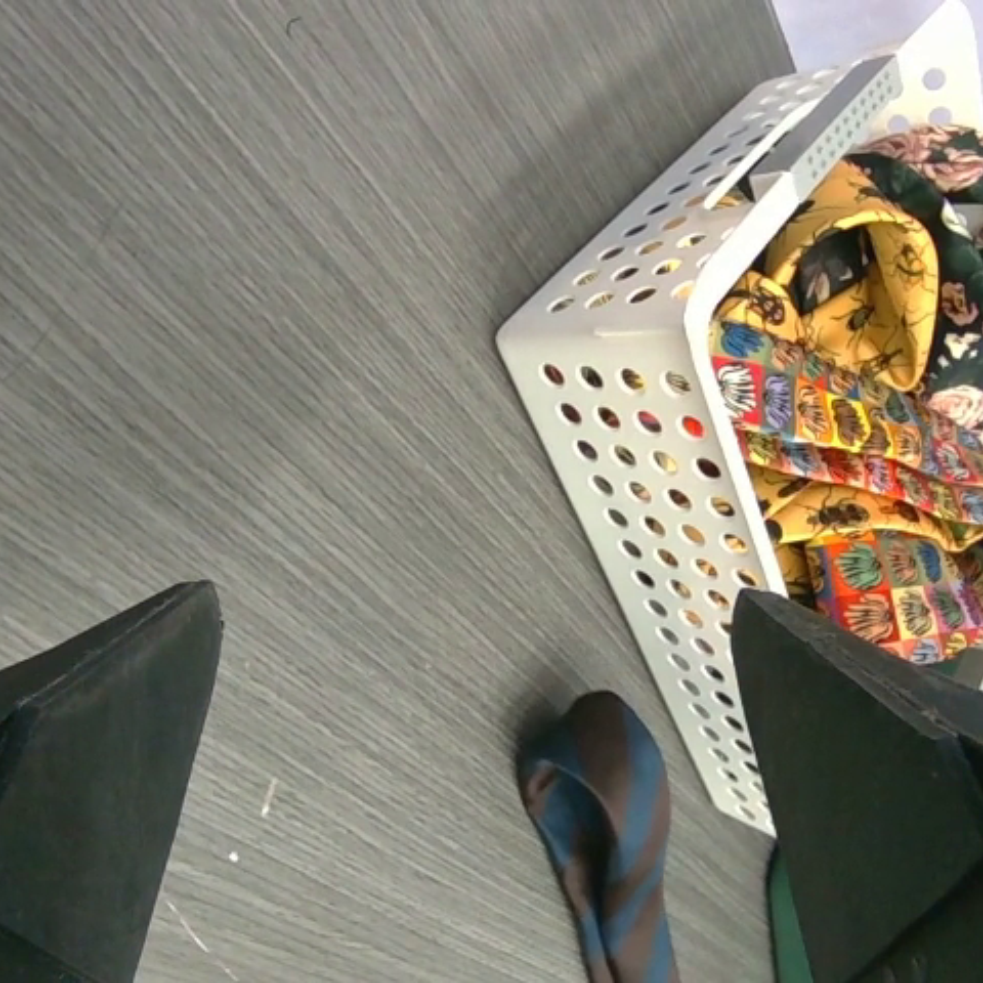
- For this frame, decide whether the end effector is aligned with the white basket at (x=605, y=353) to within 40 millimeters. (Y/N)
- N
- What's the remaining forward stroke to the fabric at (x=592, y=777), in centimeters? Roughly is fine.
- 4 centimeters
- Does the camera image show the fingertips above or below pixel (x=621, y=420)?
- below
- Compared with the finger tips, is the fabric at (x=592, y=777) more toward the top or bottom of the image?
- bottom
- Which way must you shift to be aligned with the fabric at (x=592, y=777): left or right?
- right
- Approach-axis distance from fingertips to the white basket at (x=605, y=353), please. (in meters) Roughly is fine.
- 0.11 meters
